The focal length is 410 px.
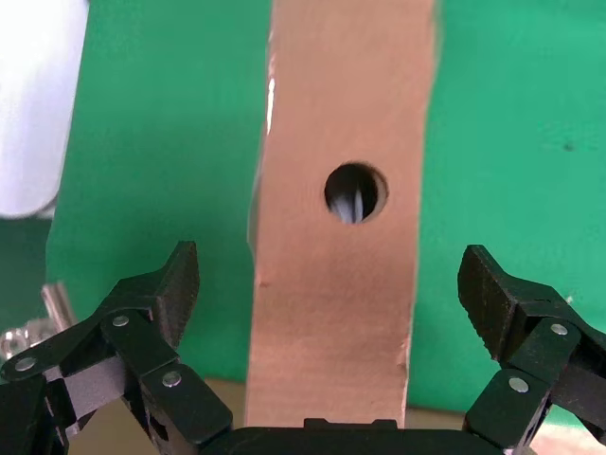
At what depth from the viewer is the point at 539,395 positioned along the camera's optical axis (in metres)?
0.079

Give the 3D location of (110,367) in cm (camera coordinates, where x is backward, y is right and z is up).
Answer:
(-9.7, -4.6, -3.3)

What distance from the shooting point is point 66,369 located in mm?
90

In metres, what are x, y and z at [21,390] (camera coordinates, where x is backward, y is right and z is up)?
(-0.080, -0.055, -0.032)

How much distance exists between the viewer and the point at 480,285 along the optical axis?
0.452 ft

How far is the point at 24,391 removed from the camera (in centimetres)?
7.9

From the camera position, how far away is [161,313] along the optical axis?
0.113 meters

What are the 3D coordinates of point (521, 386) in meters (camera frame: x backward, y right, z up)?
(-0.081, 0.044, -0.032)

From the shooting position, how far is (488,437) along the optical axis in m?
0.070

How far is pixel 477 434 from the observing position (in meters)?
0.072

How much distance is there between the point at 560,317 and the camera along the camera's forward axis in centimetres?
10.8

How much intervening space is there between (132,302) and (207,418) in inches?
1.94

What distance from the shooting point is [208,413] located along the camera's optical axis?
0.074m
